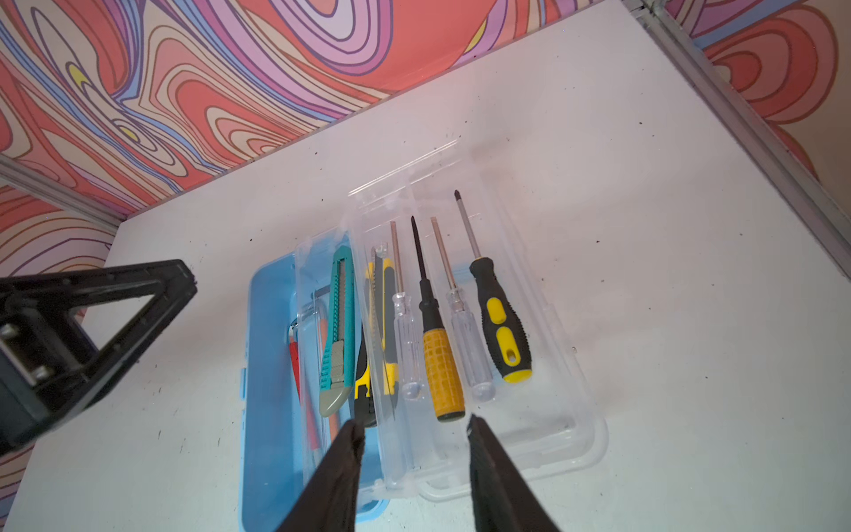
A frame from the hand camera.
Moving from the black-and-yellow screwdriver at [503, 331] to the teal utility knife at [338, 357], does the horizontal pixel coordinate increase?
no
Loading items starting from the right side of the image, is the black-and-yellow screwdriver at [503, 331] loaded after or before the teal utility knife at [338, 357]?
before
